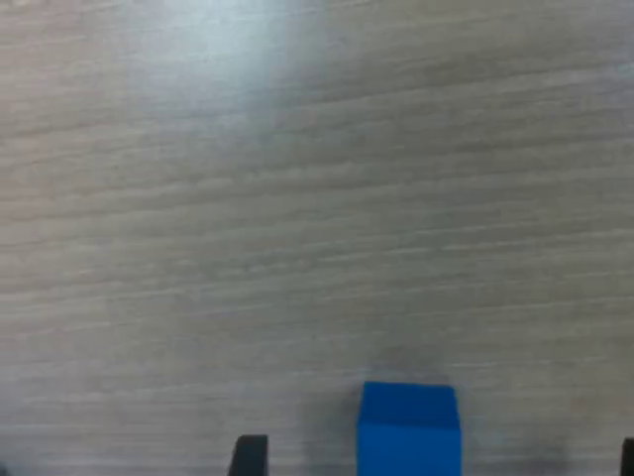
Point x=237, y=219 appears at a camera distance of 172 mm.
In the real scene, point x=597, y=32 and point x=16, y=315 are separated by 181 mm, point to point.
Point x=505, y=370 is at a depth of 169 mm.
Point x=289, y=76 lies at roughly 164 mm from the camera.
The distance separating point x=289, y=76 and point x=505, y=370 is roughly 100 mm.
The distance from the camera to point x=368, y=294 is 171 mm.
